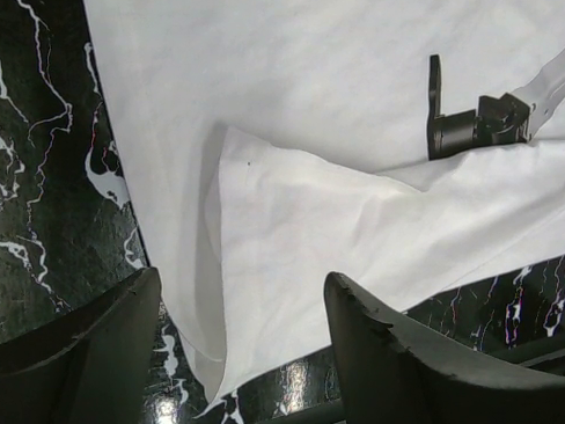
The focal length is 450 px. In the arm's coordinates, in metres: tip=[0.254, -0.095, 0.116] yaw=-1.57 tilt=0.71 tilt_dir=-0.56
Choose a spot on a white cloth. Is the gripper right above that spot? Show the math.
White cloth: at (299, 44)
Where the gripper would land: (161, 210)
Gap right in the picture: about 0.078 m
Gap up in the picture: about 0.087 m
Picture right, in the arm's axes = (cos(yaw), sin(yaw)) = (cos(-1.57), sin(-1.57)) = (0.001, -1.000)
Picture up, in the arm's axes = (-sin(yaw), cos(yaw)) = (1.000, 0.001)
Move = gap right * picture right + gap up * picture up = 0.078 * (0.001, -1.000) + 0.087 * (1.000, 0.001) = (0.087, -0.078) m
New position = tip + move = (0.254, -0.095) + (0.087, -0.078) = (0.341, -0.173) m
Distance to move = sqrt(0.087^2 + (-0.078)^2) = 0.117 m
Lined up (within 0.02 m)? 0.117 >= 0.02, so no
